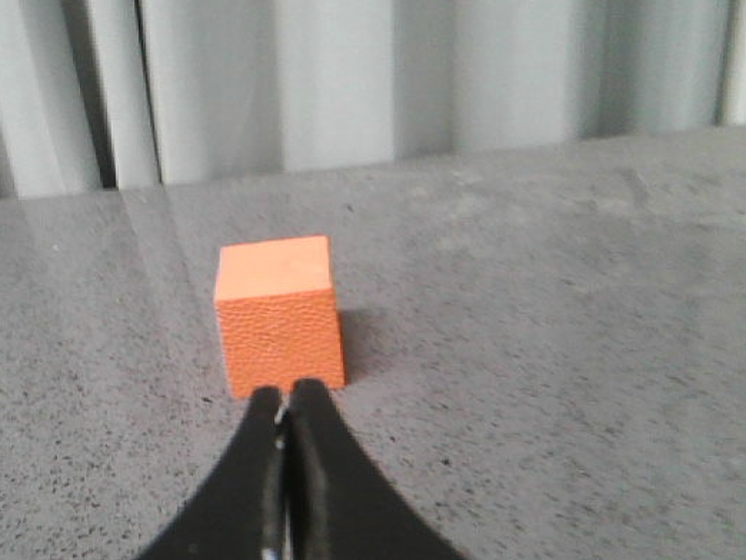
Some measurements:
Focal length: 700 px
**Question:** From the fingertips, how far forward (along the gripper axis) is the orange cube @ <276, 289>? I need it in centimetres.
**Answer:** approx. 21 centimetres

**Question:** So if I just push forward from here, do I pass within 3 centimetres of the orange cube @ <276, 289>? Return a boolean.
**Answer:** false

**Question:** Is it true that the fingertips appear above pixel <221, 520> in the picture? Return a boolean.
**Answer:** true

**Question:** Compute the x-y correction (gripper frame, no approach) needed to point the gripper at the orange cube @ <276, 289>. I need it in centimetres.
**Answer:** left 1 centimetre and down 7 centimetres

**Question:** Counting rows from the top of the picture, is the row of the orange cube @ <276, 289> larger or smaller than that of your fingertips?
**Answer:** smaller

